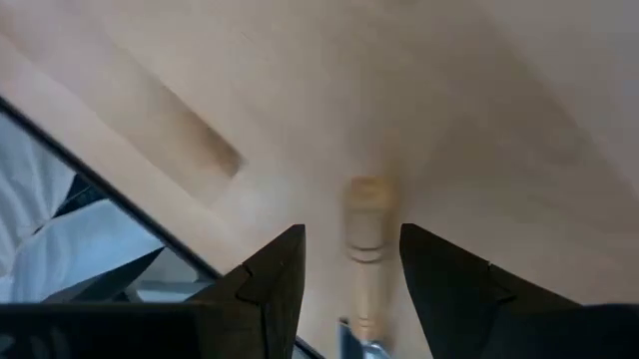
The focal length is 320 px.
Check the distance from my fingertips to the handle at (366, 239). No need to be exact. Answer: 1 inch.
